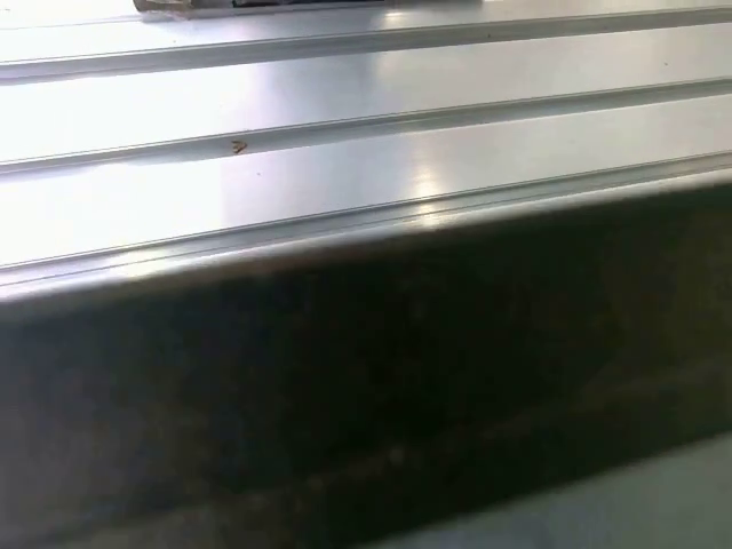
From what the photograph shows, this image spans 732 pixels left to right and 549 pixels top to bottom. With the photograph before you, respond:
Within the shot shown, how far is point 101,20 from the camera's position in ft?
0.601

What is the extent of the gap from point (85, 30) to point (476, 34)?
0.167 m

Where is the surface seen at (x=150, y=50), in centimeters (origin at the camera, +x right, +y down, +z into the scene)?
(-8.7, -9.3, 18.3)

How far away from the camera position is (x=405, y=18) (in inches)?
8.05

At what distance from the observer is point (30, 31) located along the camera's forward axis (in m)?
0.177

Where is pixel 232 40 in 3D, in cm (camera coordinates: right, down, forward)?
(-5.5, -10.1, 19.0)

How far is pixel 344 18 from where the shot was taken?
200 millimetres

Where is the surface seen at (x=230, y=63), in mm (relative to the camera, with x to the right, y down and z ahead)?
(-55, -89, 186)

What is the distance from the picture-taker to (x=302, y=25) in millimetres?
196

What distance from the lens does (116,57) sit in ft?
0.584

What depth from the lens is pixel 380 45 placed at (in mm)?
198

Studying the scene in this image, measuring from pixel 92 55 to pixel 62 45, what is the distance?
0.012m

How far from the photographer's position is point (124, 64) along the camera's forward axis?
18.0 cm

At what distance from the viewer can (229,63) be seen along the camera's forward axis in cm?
18.6
